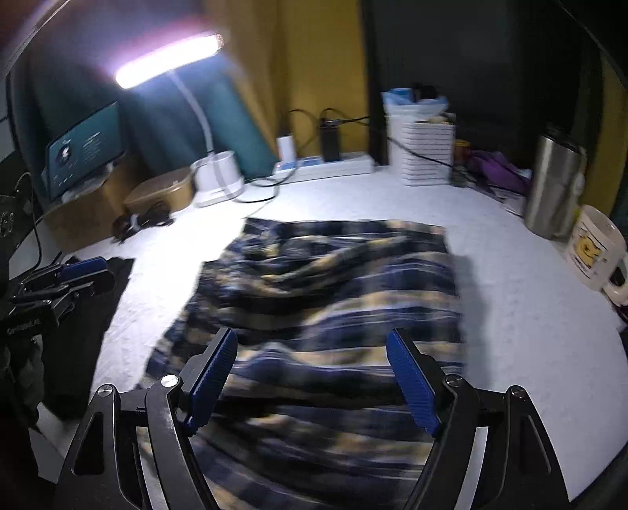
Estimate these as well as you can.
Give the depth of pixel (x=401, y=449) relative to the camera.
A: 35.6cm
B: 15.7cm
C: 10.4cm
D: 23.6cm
C: 10.4cm
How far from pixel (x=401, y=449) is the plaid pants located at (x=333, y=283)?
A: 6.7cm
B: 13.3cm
B: 13.3cm
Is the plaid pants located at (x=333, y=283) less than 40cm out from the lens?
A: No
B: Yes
B: Yes
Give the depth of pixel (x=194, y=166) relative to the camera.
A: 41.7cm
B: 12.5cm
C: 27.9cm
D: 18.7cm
A: 41.7cm
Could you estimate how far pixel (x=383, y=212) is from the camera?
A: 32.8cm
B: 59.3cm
A: 32.8cm
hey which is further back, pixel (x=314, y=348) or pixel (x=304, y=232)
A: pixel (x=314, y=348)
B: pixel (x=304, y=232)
B: pixel (x=304, y=232)
